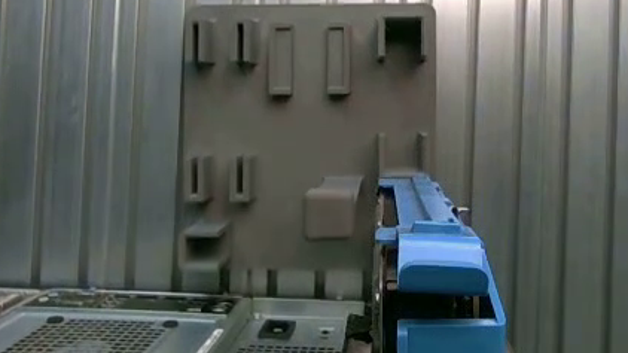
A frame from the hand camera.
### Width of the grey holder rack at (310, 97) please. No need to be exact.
206 millimeters

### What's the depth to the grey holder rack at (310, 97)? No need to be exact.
484 millimeters

